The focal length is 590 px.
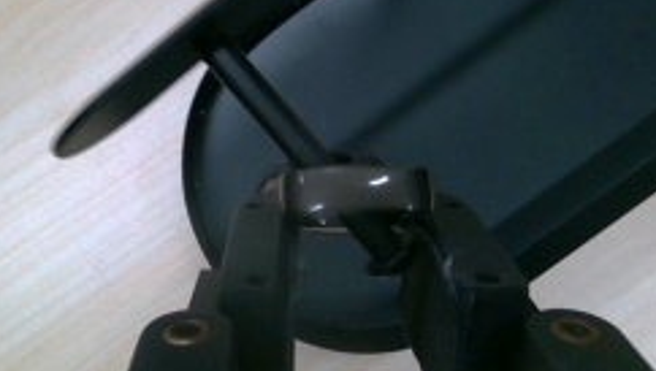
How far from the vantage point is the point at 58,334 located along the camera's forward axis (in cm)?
25.5

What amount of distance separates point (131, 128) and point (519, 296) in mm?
213

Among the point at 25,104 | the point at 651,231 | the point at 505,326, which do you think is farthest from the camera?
the point at 651,231

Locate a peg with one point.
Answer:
(261, 112)

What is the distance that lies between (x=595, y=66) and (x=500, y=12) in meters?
0.049

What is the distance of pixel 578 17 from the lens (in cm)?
26.7

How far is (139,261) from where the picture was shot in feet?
0.841

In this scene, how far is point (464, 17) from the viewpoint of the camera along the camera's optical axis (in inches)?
10.33

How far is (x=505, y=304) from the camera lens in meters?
0.076

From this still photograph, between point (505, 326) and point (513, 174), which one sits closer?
point (505, 326)

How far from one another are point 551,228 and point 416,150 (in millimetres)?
72

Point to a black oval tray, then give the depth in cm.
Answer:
[557,39], 26.7 cm

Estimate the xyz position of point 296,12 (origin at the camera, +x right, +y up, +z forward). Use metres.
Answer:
(-0.014, 0.074, 0.254)

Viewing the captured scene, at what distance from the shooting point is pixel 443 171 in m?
0.266

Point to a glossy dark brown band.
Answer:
(351, 190)

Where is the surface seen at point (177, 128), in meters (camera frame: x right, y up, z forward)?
(-0.066, 0.025, 0.256)

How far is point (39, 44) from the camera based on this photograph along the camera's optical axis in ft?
0.817

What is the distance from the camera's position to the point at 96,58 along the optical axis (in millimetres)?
251

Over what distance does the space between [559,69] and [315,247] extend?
0.134 metres

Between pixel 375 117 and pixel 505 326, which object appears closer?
pixel 505 326
